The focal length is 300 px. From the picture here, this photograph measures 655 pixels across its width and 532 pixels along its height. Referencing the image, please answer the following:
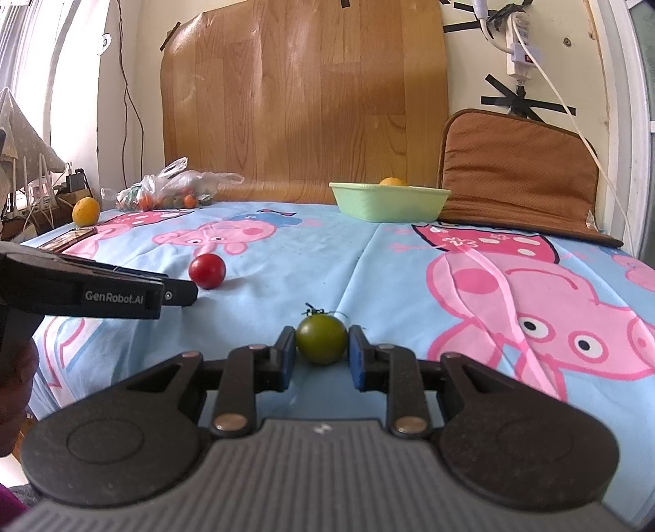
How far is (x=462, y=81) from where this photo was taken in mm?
501

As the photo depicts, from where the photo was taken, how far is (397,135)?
0.584m

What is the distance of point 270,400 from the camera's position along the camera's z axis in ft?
0.415

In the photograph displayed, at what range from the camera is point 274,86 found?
0.620m

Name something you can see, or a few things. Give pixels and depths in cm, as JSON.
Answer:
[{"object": "green tomato", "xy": [321, 340], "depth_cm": 13.1}]

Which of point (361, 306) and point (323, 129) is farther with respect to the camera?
point (323, 129)

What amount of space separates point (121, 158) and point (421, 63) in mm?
881

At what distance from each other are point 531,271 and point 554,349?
12.6 centimetres

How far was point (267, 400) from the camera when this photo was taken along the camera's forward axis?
126 millimetres

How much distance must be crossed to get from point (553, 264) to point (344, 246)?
233 mm

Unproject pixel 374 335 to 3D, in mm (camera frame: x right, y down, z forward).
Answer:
(32, 42, 172)

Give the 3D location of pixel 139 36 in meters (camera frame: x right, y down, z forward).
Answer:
(-0.599, -0.754, 0.666)

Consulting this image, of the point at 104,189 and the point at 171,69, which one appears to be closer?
the point at 104,189

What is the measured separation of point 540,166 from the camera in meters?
0.483

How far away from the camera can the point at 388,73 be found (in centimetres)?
52.5

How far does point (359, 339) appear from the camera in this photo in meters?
0.115

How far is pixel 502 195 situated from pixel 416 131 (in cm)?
22.2

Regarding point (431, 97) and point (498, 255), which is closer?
point (498, 255)
